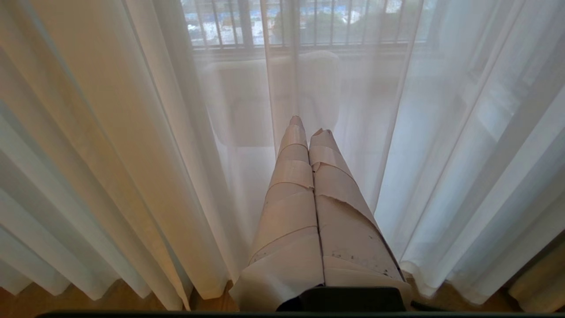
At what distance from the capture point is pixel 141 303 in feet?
3.438

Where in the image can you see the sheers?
(146, 146)

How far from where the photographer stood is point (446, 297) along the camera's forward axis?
1.055 metres
